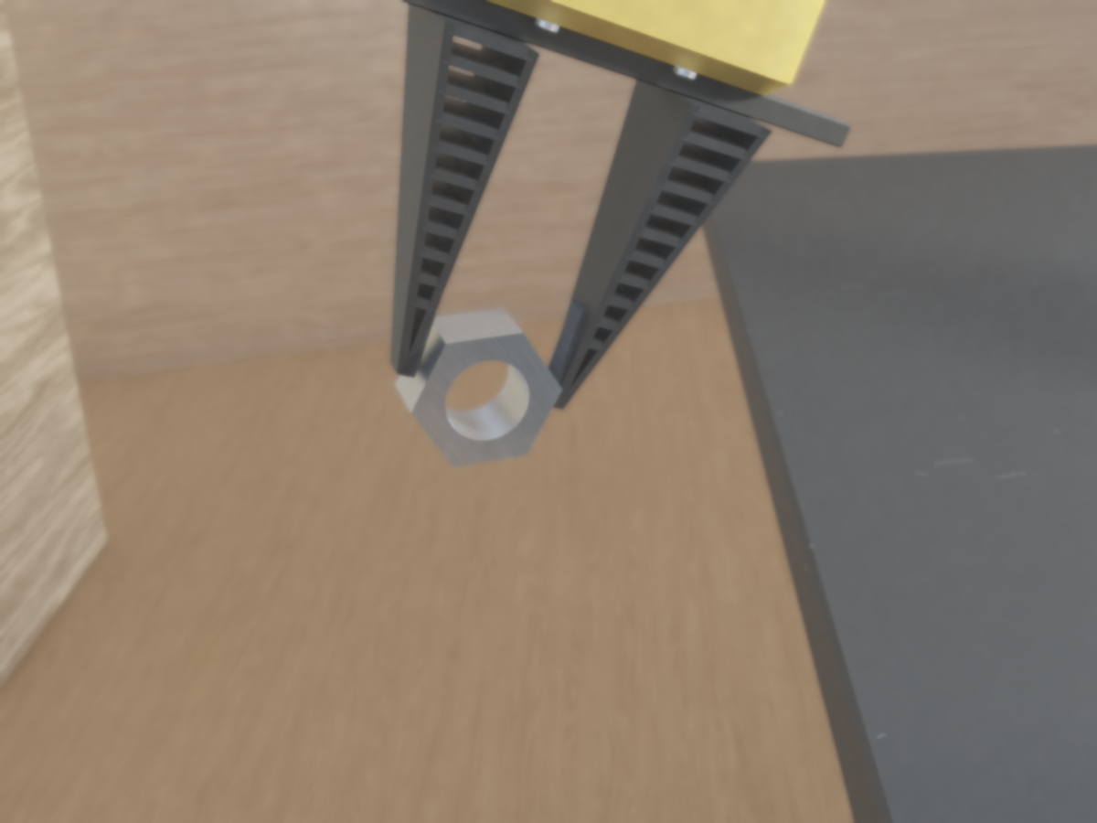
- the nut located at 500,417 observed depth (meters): 0.339
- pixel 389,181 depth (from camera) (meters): 2.614
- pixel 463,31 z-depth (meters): 0.282
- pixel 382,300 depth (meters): 2.690
